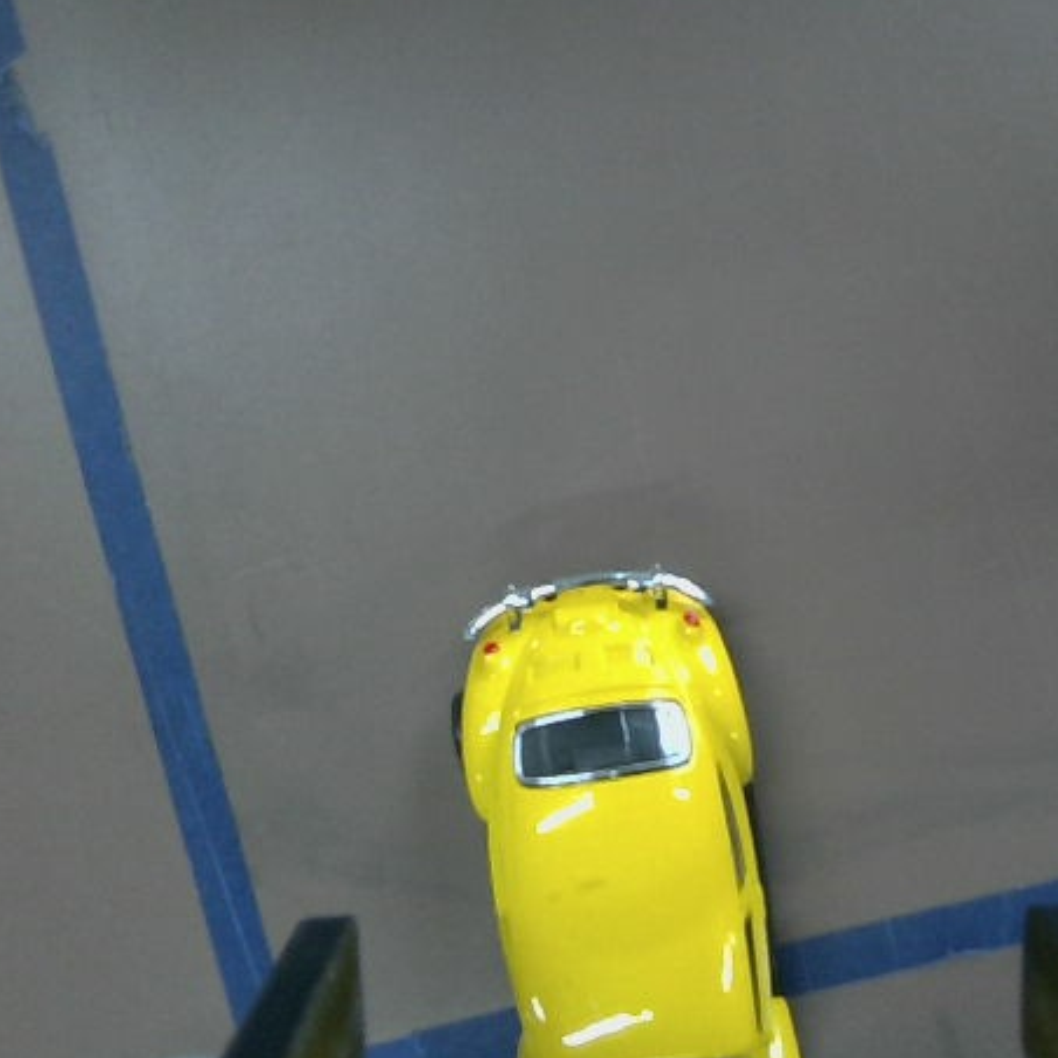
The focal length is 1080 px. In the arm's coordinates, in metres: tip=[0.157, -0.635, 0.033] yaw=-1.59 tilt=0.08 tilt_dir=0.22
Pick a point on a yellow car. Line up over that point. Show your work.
Yellow car: at (602, 736)
Where the gripper would land: (684, 928)
Gap right in the picture ~ -0.013 m
Gap up in the picture ~ 0.029 m
Picture right, in the arm's axes = (cos(yaw), sin(yaw)) = (cos(-1.59), sin(-1.59)) = (-0.019, -1.000)
Picture up, in the arm's axes = (-sin(yaw), cos(yaw)) = (1.000, -0.019)
Move = gap right * picture right + gap up * picture up = -0.013 * (-0.019, -1.000) + 0.029 * (1.000, -0.019) = (0.029, 0.012) m
New position = tip + move = (0.157, -0.635) + (0.029, 0.012) = (0.186, -0.623) m
Distance to move = sqrt(0.029**2 + 0.012**2) = 0.031 m
Already lined up (within 0.02 m)? 0.031 >= 0.02, so no
